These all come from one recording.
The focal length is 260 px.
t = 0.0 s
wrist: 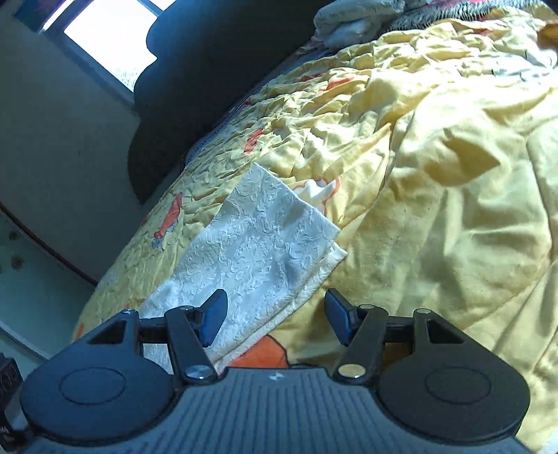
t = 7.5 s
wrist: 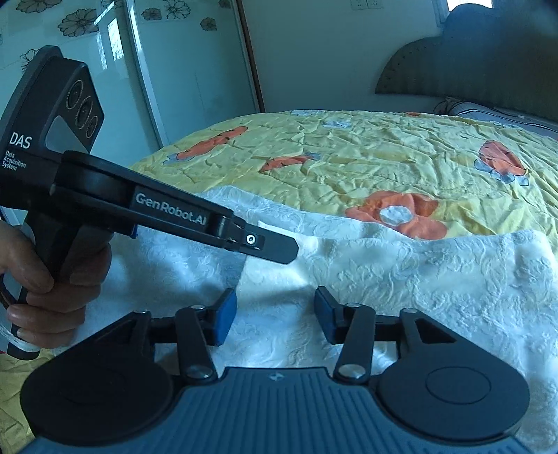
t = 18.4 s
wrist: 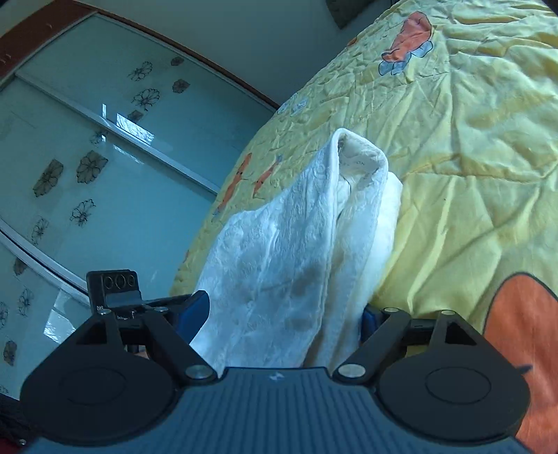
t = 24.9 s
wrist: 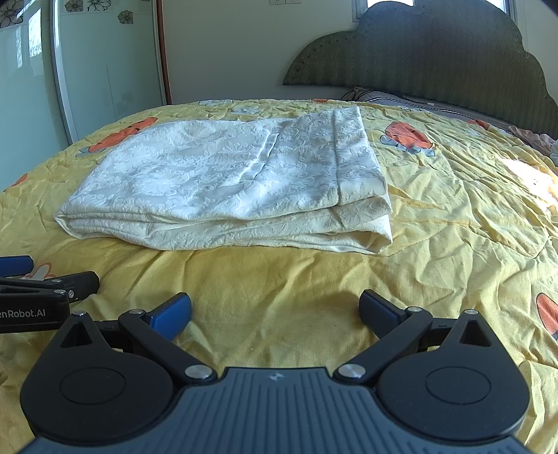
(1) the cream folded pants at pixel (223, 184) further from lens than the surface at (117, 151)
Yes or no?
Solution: no
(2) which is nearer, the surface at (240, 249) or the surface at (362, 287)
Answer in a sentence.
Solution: The surface at (362, 287) is nearer.
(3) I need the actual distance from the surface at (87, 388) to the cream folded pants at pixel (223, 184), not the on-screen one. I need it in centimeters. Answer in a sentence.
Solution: I get 18.1cm.
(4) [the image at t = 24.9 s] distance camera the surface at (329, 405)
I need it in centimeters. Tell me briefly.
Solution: Looks like 4.5cm.
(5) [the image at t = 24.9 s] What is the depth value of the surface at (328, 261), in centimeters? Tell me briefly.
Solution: 17.4cm from the camera.
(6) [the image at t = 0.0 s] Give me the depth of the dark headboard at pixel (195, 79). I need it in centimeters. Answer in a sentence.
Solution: The dark headboard at pixel (195, 79) sits about 132.7cm away.
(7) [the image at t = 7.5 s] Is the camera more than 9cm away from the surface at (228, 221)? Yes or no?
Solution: yes
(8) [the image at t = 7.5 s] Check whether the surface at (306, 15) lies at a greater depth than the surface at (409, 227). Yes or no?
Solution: yes
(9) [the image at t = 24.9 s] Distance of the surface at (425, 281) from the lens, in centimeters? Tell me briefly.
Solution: Close to 15.2cm.
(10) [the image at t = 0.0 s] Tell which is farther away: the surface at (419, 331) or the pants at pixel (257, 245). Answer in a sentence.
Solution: The pants at pixel (257, 245) are further.
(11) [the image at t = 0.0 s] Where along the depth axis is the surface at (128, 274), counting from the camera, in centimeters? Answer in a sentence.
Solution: I'd estimate 53.3cm.
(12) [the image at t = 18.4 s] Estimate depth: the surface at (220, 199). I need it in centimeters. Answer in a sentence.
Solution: The surface at (220, 199) sits about 79.1cm away.
